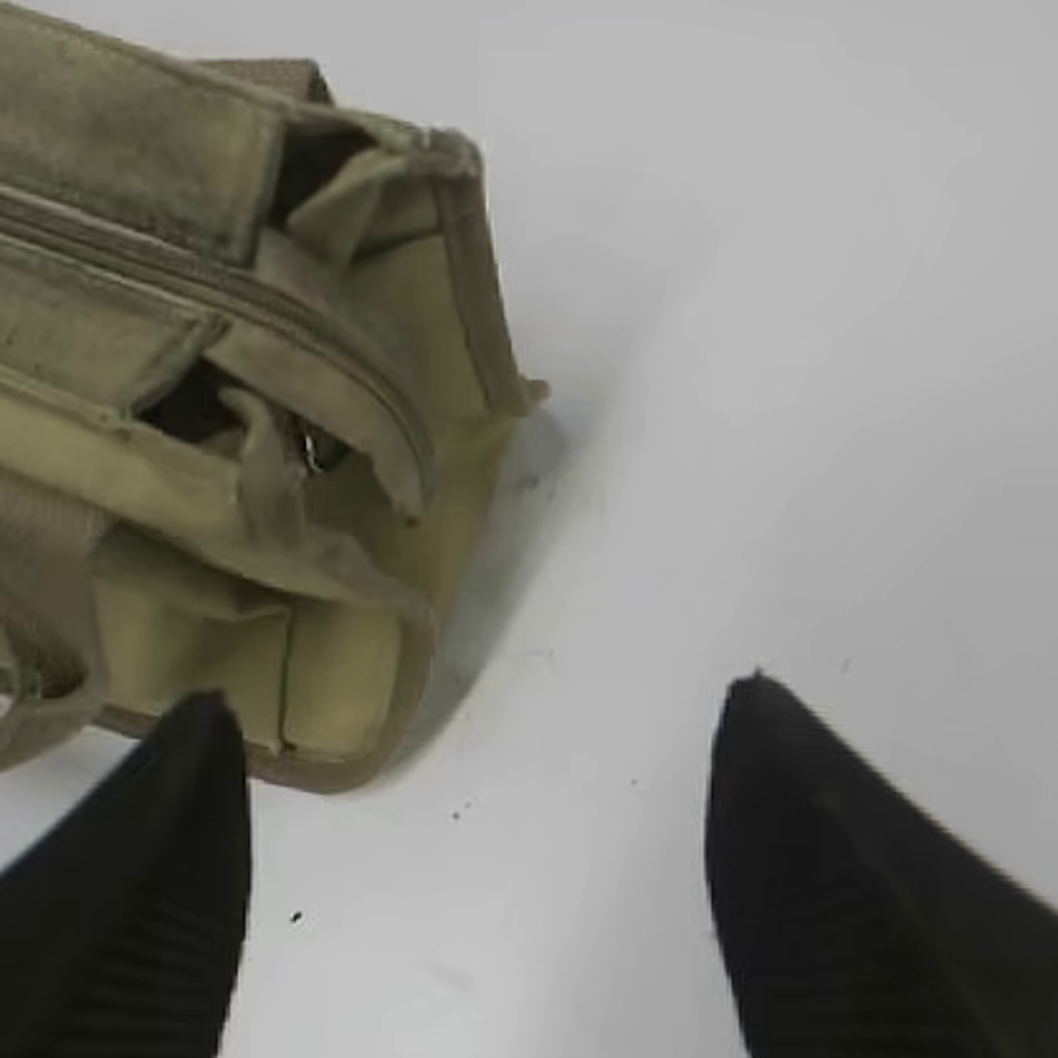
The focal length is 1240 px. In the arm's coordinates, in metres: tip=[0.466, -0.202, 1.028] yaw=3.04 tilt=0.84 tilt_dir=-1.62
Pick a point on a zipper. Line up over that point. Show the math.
Zipper: at (34, 221)
Where the gripper would land: (514, 983)
Offset right in the image ≈ -0.093 m
Offset up in the image ≈ 0.137 m
Image right, in the arm's axes = (cos(yaw), sin(yaw)) = (cos(3.04), sin(3.04)) = (-0.995, 0.101)
Image up, in the arm's axes = (-sin(yaw), cos(yaw)) = (-0.101, -0.995)
Move = offset right × image right + offset up × image up = -0.093 × (-0.995, 0.101) + 0.137 × (-0.101, -0.995) = (0.079, -0.146) m
New position = tip + move = (0.466, -0.202) + (0.079, -0.146) = (0.545, -0.348) m
Distance to move = √(0.079² + (-0.146)²) = 0.166 m
Lined up before the move (within 0.02 m)? 0.166 ≥ 0.02, so no
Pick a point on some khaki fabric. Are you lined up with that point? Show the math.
Khaki fabric: at (99, 388)
Where the gripper would land: (514, 983)
Offset right in the image ≈ -0.075 m
Offset up in the image ≈ 0.097 m
Image right, in the arm's axes = (cos(yaw), sin(yaw)) = (cos(3.04), sin(3.04)) = (-0.995, 0.101)
Image up, in the arm's axes = (-sin(yaw), cos(yaw)) = (-0.101, -0.995)
Move = offset right × image right + offset up × image up = -0.075 × (-0.995, 0.101) + 0.097 × (-0.101, -0.995) = (0.065, -0.104) m
New position = tip + move = (0.466, -0.202) + (0.065, -0.104) = (0.531, -0.306) m
Distance to move = √(0.065² + (-0.104)²) = 0.123 m
Lined up (within 0.02 m)? 0.123 ≥ 0.02, so no
